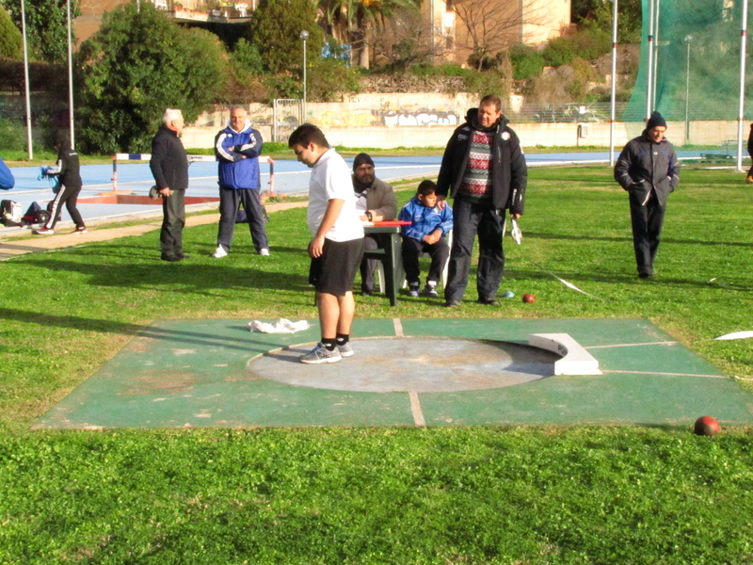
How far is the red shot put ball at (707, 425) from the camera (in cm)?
488.7
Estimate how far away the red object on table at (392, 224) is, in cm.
885.9
